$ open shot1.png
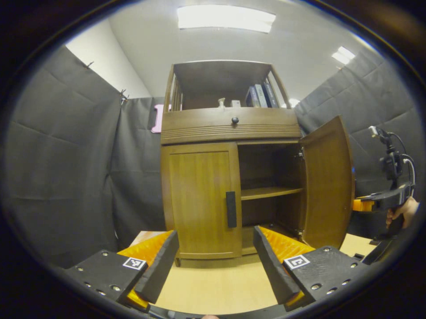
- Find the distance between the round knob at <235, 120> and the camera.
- 54.3 cm
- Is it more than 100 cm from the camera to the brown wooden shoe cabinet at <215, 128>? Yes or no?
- no
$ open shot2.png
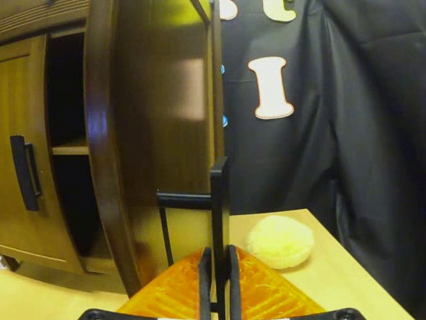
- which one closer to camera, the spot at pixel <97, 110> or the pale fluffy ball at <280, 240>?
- the spot at pixel <97, 110>
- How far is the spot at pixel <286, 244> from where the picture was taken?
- 54.8 cm
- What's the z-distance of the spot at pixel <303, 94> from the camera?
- 102.9 cm
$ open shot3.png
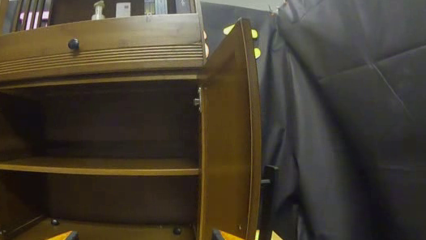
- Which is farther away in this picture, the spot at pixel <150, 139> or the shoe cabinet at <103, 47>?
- the spot at pixel <150, 139>
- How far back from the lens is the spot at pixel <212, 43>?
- 132.4 cm
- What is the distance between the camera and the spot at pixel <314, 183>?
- 104.0 cm
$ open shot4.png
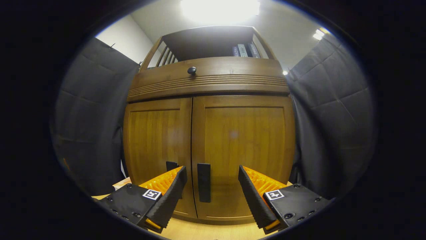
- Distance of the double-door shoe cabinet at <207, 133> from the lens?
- 26.0 cm
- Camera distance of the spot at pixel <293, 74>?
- 80.0 cm
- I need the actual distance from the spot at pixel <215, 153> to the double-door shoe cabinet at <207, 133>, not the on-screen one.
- 5.8 cm
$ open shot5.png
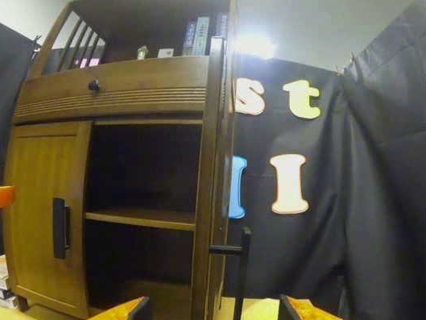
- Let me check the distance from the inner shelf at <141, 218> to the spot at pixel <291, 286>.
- 89.8 cm
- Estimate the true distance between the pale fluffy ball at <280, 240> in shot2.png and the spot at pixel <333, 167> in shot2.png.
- 57.5 cm
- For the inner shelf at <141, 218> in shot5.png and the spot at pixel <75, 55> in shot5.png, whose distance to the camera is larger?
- the spot at pixel <75, 55> in shot5.png
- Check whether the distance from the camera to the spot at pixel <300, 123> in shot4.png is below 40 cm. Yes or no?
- no
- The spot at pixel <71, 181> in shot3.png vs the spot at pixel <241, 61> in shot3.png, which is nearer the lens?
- the spot at pixel <241, 61> in shot3.png
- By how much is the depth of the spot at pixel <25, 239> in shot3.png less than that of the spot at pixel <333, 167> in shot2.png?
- 44.0 cm
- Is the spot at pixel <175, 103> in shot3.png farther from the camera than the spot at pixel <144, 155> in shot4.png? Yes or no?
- yes
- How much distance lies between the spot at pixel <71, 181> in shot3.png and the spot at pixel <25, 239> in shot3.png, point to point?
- 33.0 cm
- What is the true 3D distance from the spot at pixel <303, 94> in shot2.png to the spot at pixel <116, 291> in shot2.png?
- 106.9 cm
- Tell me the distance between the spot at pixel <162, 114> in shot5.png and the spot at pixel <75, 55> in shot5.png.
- 59.8 cm
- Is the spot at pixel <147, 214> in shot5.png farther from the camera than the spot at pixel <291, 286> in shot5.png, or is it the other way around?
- the spot at pixel <291, 286> in shot5.png
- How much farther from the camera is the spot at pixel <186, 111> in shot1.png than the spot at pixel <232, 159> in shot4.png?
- 33.3 cm
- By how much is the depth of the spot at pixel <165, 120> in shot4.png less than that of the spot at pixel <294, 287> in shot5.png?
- 74.6 cm
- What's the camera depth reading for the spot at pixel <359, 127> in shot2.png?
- 81.9 cm
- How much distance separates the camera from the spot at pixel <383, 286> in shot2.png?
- 71.0 cm
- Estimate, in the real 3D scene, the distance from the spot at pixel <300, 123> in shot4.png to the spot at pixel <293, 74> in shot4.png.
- 60.4 cm
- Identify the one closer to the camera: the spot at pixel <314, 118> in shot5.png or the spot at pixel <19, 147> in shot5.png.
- the spot at pixel <19, 147> in shot5.png
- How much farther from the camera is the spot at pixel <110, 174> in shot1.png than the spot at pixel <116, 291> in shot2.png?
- 46.6 cm
